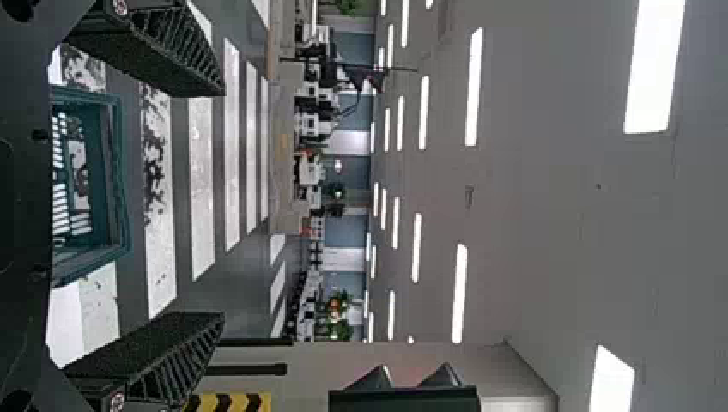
**What distance separates the surface at <395, 153> from the camera? A rough figure will do.**
916 centimetres

**In terms of distance from the camera, does the surface at <407, 284> exceed the surface at <414, 363>?**
yes

**Is the surface at <716, 213> less than 60 centimetres from the camera?**
no

**Work out whether the surface at <488, 297> or the surface at <431, 212> is the more distant one.**
the surface at <431, 212>

